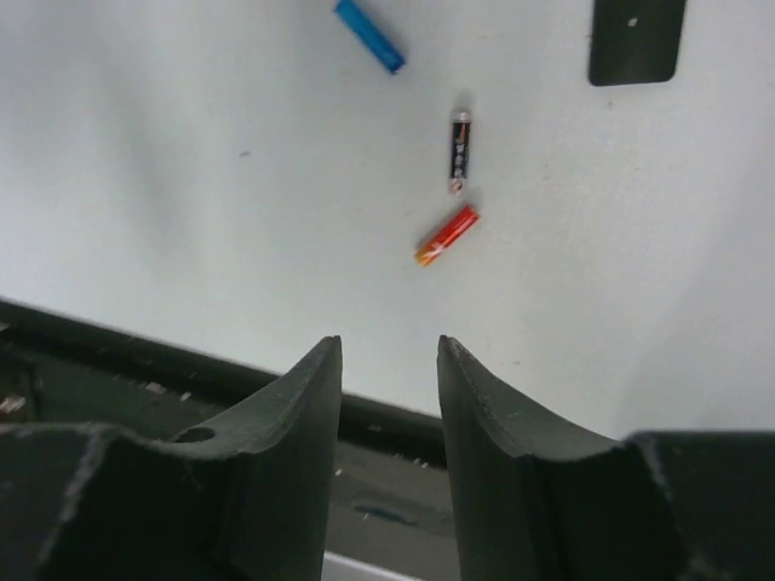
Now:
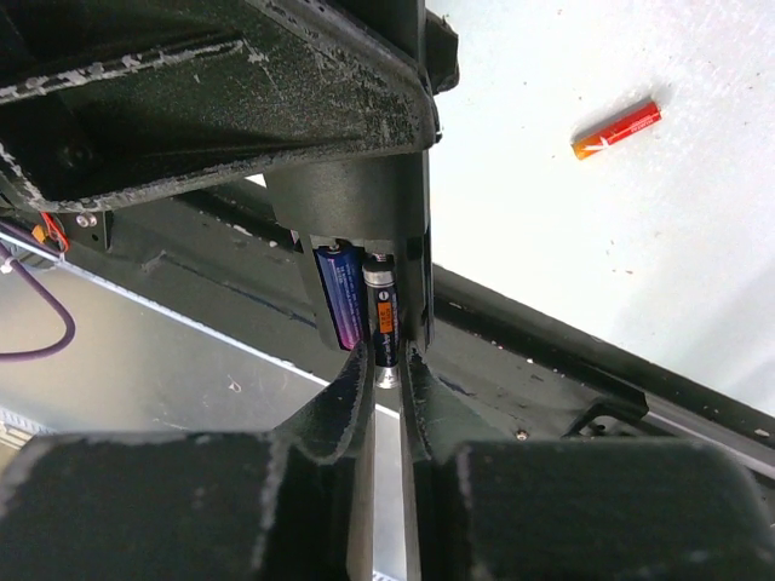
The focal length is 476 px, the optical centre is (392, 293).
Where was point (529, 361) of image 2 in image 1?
hidden
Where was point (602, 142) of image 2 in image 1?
[438, 246]
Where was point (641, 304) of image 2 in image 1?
[540, 393]
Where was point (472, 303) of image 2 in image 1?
[384, 422]
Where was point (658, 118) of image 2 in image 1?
[477, 217]
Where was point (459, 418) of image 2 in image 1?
on the gripper
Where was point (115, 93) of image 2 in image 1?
moved
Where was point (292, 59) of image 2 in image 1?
moved
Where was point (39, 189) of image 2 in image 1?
moved
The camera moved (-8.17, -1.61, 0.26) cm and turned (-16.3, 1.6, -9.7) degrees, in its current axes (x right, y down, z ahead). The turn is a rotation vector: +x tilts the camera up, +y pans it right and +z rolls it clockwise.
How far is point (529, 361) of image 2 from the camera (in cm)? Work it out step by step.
In image 1: hidden, so can't triangulate
Depth: about 35.9 cm
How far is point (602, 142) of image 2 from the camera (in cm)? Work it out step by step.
In image 1: (438, 246)
Lens distortion: small
With the camera's turn undone = (438, 246) rotated by (16.3, -1.6, 9.7) degrees = (447, 110)
Parallax in x = 447 - 602 = -155 px
Pixels from centre = 447 - 392 = 55 px
Depth = (focal length * move right - pixels from centre * move ahead) / parallax = (476 * (-8.17) - 55 * 0.26) / (-155) = (-3888.92 - 14.3) / (-155) = -3903.22 / (-155) = 25.2 cm
